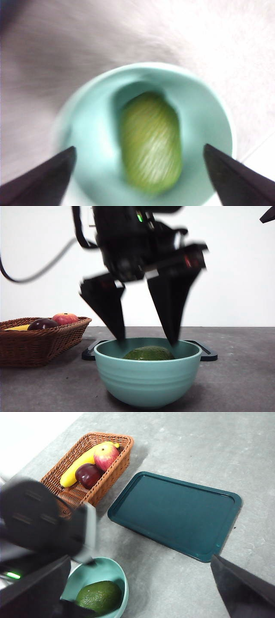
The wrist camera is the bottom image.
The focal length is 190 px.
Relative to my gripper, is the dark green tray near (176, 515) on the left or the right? right
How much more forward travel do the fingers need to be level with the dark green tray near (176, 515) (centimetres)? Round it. 28 centimetres
